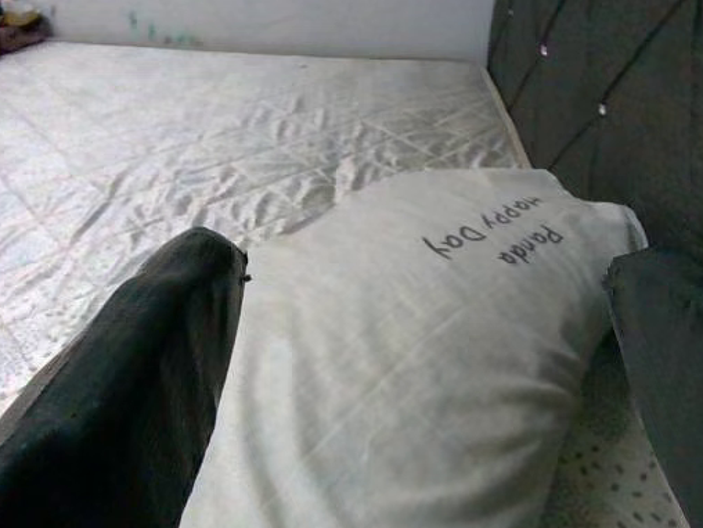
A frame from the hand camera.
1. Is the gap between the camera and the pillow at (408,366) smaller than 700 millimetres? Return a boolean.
True
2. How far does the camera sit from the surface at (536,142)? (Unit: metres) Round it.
0.88 metres
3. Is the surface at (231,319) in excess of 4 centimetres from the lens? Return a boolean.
True
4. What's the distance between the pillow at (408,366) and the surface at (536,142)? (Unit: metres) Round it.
0.64 metres
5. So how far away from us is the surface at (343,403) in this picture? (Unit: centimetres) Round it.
34 centimetres
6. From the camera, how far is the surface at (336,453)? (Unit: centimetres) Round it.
32 centimetres
